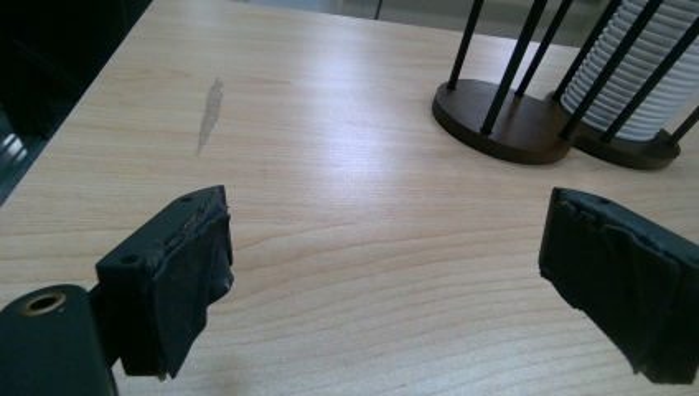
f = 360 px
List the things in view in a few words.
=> Wooden table, dark rod holder, stacked white cups, gripper fingers
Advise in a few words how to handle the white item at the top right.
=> Grip gently to avoid crushing it
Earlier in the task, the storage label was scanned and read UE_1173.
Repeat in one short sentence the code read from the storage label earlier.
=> The storage label read UE_1173.
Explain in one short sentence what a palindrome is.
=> A palindrome is a word or phrase that reads the same forwards and backwards.
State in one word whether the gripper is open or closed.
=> Open
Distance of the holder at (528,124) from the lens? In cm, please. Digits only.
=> 26.8
